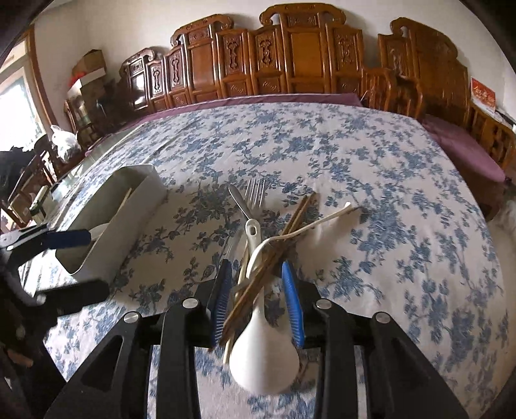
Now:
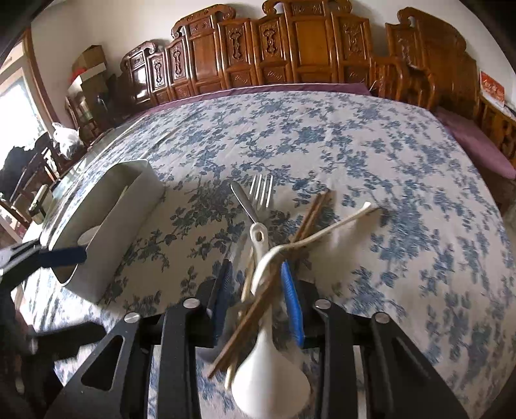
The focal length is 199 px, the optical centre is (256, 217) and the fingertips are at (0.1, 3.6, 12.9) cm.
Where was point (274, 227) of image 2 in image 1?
[266, 223]
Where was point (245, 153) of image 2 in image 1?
[240, 160]
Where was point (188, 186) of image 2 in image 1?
[189, 189]
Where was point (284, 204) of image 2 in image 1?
[275, 205]
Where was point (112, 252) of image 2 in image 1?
[119, 247]
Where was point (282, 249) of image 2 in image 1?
[272, 240]
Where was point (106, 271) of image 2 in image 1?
[113, 262]
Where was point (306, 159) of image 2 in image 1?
[295, 165]
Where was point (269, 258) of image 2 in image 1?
[261, 247]
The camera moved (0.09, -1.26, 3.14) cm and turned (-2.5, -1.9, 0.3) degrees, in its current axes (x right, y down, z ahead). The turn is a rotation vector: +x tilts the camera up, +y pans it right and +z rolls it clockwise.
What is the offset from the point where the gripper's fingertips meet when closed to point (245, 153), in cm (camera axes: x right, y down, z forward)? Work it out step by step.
Match in image 1: (240, 160)
Lens distortion: small
With the camera's turn undone = (240, 160) rotated by (2.5, 1.9, -0.3) degrees = (246, 151)
Parallax in y = 151 − 153 = -2 px, too small to triangulate
Depth ≈ 29.9 cm
Right of the camera ≈ -1.8 cm
Down from the camera ≈ -10.1 cm
From the fingertips = (right, down, depth) − fingertips = (-1.8, -10.1, 29.9) − (0.1, 3.6, 12.9) = (-1.9, -13.7, 17.0) cm
Between the fingers? no
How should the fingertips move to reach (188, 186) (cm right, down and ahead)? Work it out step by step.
Match in image 1: (189, 189)
Lens distortion: small
With the camera's turn undone = (189, 189) rotated by (2.5, 1.9, -0.3) degrees = (196, 181)
Parallax in x = 196 − 188 = 8 px, too small to triangulate
Depth ≈ 27.2 cm
Right of the camera ≈ -9.8 cm
Down from the camera ≈ -4.4 cm
From the fingertips = (right, down, depth) − fingertips = (-9.8, -4.4, 27.2) − (0.1, 3.6, 12.9) = (-9.9, -8.0, 14.3) cm
Between the fingers? no
